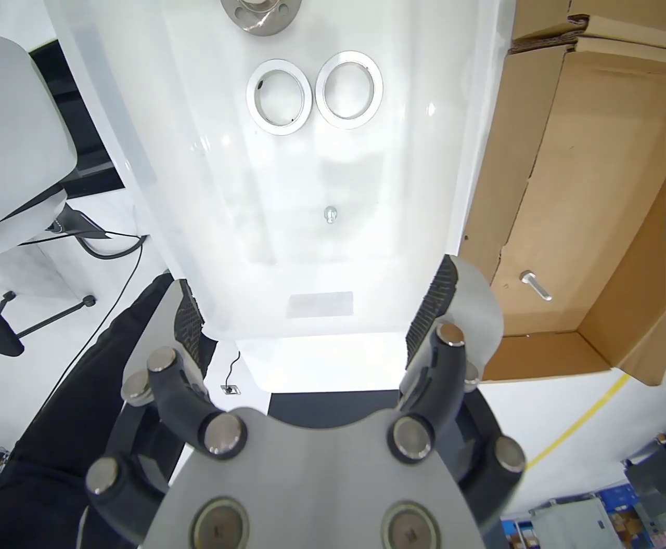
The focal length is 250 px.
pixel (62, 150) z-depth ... 25 centimetres
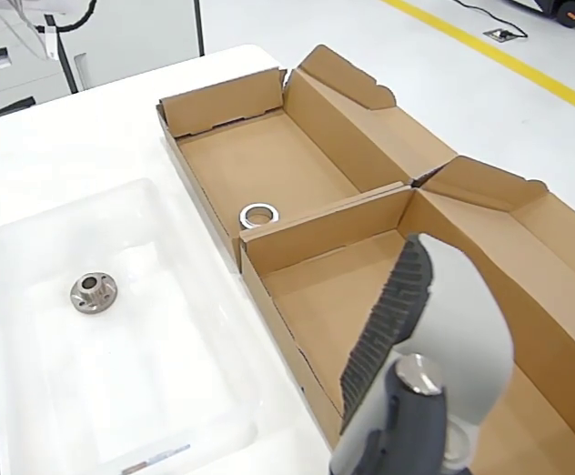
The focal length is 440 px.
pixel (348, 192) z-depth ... 63 centimetres
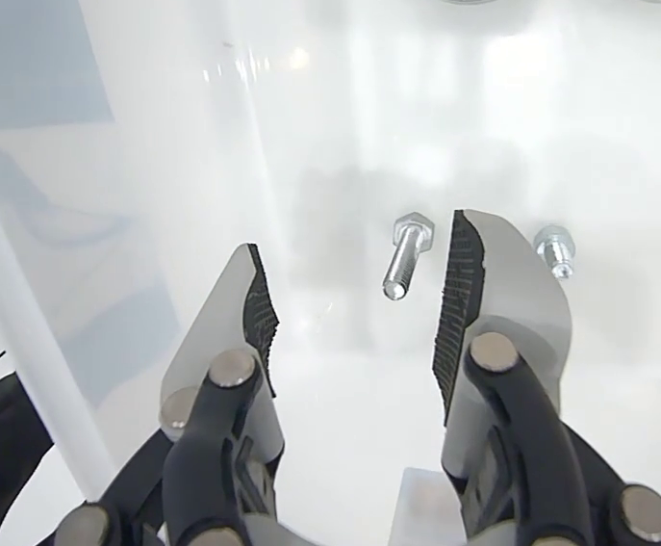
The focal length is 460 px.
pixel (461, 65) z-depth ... 13 centimetres
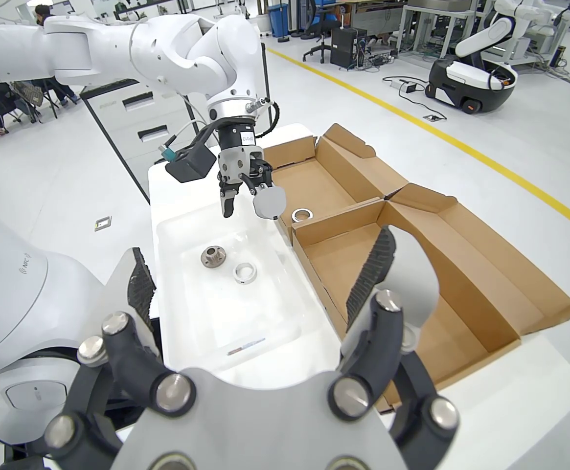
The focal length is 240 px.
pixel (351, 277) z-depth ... 47 centimetres
